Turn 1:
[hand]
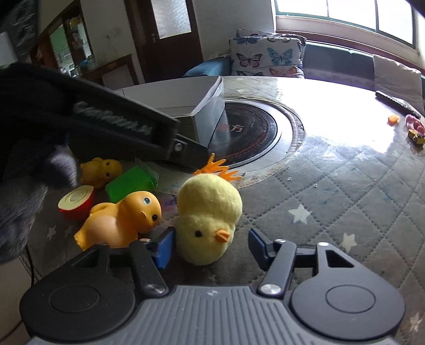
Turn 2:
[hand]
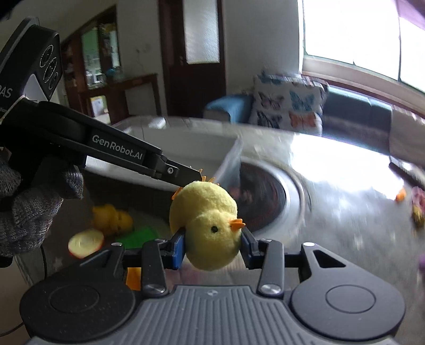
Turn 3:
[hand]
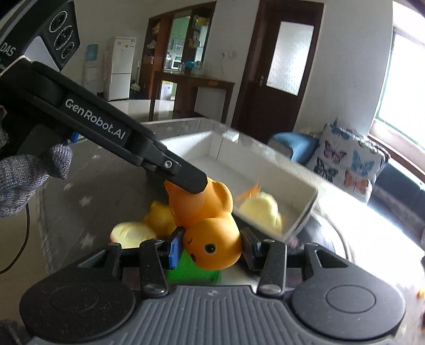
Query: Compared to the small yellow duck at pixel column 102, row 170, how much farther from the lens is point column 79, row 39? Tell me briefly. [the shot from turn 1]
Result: By about 176.7 cm.
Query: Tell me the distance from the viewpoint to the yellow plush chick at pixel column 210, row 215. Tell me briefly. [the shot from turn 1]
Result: Maybe 13.6 cm.
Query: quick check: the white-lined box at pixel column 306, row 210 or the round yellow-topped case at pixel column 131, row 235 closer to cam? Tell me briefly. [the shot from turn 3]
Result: Pretty sure it's the round yellow-topped case.
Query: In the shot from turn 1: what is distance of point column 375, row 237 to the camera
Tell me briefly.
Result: Roughly 14.4 cm from the viewpoint.
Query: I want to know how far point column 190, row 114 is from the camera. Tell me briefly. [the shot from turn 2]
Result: About 251.3 cm from the camera.
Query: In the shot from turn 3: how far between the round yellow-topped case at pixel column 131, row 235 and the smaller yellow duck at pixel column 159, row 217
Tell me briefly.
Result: My estimate is 4.6 cm.
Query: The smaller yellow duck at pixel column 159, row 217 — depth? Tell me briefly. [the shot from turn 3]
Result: The depth is 25.8 cm.
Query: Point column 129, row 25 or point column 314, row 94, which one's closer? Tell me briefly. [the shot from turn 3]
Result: Point column 314, row 94.
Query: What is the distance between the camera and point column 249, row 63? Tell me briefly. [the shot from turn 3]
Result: Somewhere near 212.1 cm.
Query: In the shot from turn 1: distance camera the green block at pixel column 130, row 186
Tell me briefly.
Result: 21.6 cm, roughly.
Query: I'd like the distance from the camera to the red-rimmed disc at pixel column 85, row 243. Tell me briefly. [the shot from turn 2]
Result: About 23.0 cm from the camera.
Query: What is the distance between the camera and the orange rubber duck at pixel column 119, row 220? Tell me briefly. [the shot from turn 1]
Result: Close to 16.9 cm.
